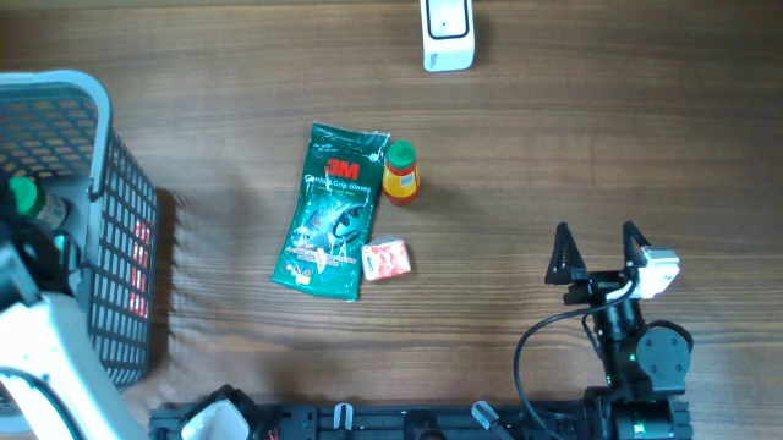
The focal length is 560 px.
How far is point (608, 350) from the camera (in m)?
0.668
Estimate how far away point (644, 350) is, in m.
0.585
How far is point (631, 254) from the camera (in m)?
0.748
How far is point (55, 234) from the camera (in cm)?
49.3
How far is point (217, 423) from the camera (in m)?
0.628
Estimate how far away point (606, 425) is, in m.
0.638
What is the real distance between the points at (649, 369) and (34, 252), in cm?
57.4
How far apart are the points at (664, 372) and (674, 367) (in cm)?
1.2
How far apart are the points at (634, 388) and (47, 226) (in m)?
0.610
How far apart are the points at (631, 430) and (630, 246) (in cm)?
24.1
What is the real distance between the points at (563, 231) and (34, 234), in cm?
57.2
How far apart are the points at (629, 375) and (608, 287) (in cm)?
10.5
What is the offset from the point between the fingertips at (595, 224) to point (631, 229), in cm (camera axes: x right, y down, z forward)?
4.9, 0.6, 0.0
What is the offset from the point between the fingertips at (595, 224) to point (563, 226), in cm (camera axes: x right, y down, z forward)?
-4.9, 0.3, -2.1
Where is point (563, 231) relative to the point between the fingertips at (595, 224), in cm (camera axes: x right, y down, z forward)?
-4.9, 0.9, -2.4
